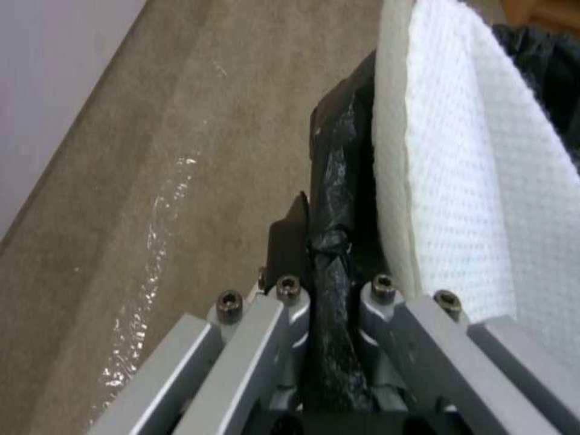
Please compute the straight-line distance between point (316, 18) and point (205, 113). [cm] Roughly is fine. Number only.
42
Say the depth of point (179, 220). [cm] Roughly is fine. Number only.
55
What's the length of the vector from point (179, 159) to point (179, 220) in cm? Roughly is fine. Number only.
11
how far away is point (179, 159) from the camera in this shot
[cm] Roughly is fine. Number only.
60
